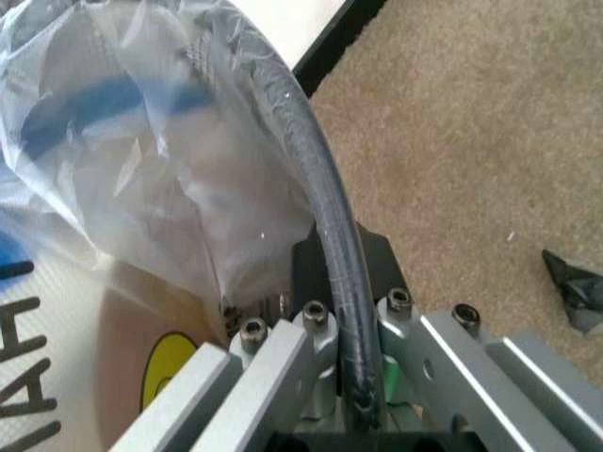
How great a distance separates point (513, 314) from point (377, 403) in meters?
0.277

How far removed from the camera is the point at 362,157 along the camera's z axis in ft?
1.355

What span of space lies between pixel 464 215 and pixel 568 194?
90 millimetres

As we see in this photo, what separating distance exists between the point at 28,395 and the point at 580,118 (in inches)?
18.37

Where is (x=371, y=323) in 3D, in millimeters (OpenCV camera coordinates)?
(21, 20, 88)

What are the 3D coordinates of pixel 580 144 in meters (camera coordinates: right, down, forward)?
(0.275, -0.063, 0.295)

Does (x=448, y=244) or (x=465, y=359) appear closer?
(x=465, y=359)

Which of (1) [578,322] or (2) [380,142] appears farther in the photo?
(2) [380,142]

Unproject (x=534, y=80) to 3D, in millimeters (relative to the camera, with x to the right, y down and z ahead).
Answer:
(255, -122, 328)

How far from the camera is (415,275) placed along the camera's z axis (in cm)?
34.7

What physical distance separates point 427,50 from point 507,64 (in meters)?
0.094

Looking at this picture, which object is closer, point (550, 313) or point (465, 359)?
point (465, 359)

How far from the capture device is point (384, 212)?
15.01 inches

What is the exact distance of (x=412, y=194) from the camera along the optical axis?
36.9 cm

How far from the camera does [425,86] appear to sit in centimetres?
39.0

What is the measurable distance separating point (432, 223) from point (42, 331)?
1.143 ft

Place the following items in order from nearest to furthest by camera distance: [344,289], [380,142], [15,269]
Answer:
[344,289] < [15,269] < [380,142]

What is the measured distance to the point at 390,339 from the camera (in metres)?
0.089

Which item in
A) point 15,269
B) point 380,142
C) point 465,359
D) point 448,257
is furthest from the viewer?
point 380,142

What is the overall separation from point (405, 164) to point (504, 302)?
6.21 inches

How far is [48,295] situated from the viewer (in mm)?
164

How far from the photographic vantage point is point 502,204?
0.318 metres

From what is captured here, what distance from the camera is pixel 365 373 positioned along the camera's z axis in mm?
85
